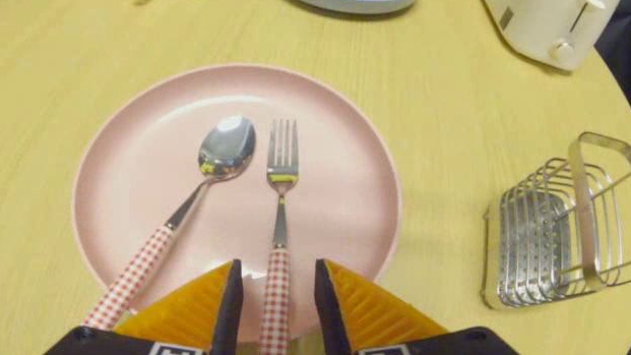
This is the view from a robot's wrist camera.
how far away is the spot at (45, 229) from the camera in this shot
In this image, the depth of the spot at (45, 229) is roughly 0.166 m.
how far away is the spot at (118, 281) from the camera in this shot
In this image, the depth of the spot at (118, 281) is roughly 0.135 m.
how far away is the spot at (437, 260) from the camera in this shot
In this image, the depth of the spot at (437, 260) is roughly 0.193 m.
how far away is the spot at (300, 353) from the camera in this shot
In this image, the depth of the spot at (300, 353) is roughly 0.156 m.
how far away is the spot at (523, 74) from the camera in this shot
In this image, the depth of the spot at (523, 74) is roughly 0.304 m.
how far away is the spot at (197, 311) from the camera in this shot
In this image, the depth of the spot at (197, 311) is roughly 0.104 m.
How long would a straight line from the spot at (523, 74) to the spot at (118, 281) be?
The estimated distance from the spot at (118, 281) to the spot at (523, 74) is 0.423 m.
